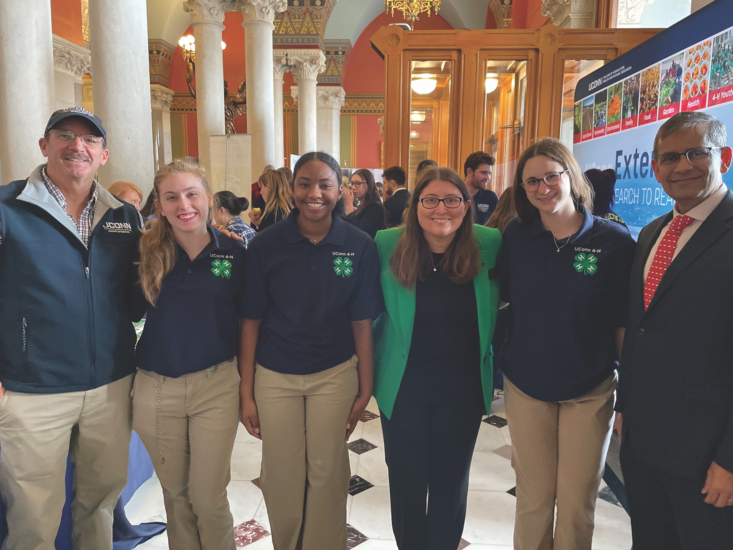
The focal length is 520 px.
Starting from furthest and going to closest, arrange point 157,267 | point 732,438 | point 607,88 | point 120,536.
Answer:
point 607,88
point 120,536
point 157,267
point 732,438

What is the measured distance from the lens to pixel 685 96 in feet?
10.3

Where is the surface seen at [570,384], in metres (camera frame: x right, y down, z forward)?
(0.67, 0.36, 1.69)

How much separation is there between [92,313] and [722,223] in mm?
1918

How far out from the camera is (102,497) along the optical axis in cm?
189

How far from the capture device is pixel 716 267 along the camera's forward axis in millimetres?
1355

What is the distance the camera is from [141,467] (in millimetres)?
2666

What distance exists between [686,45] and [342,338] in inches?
115

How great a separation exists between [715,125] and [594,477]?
1148 millimetres

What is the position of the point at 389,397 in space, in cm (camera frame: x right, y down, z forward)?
(8, 43, 183)

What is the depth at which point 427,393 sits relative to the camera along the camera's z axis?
5.88 ft

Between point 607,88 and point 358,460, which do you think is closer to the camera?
point 358,460

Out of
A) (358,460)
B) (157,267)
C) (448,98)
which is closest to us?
(157,267)

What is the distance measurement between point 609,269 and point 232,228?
8.86 feet

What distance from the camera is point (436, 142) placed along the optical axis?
5.26 m

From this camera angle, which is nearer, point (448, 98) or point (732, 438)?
point (732, 438)

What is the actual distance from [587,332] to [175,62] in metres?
19.4

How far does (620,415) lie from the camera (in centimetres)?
176

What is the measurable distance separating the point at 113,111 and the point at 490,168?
10.1 feet

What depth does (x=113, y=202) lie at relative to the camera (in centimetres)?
184

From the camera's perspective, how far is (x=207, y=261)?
5.94 feet

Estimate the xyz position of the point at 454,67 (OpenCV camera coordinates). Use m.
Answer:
(0.86, -2.02, 5.04)
